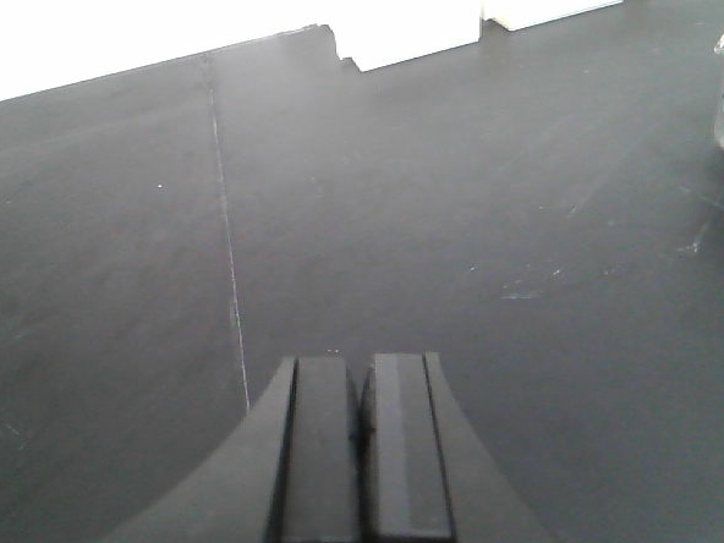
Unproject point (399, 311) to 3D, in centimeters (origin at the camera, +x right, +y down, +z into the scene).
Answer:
(2.0, 2.1, 32.8)

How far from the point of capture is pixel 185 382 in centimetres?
31.3

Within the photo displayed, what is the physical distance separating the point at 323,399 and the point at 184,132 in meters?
0.511

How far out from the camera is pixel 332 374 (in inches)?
4.10

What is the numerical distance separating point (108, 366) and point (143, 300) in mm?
52

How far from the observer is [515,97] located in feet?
1.637

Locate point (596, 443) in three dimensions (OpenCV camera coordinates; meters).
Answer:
(0.095, 0.070, 0.251)

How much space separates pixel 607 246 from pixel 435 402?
0.904ft

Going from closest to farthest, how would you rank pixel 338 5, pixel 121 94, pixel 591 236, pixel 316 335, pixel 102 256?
pixel 316 335 < pixel 591 236 < pixel 102 256 < pixel 338 5 < pixel 121 94

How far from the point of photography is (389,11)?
0.553 meters

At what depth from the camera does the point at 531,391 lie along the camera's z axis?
0.275 meters

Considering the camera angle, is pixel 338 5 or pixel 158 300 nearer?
pixel 158 300

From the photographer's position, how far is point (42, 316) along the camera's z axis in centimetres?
37.6

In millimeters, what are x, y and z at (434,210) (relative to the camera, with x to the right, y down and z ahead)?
(48, -40, 393)

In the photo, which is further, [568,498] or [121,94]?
[121,94]

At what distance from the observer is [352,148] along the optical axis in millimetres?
477

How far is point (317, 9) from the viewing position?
724mm

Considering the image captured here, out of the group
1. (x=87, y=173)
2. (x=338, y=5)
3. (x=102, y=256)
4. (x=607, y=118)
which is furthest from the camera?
(x=338, y=5)

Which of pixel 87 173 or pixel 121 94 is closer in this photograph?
pixel 87 173

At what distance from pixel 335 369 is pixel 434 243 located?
0.268m

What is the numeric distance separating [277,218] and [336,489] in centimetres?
34.9

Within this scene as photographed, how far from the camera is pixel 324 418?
94mm

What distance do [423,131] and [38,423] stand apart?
33.1 centimetres
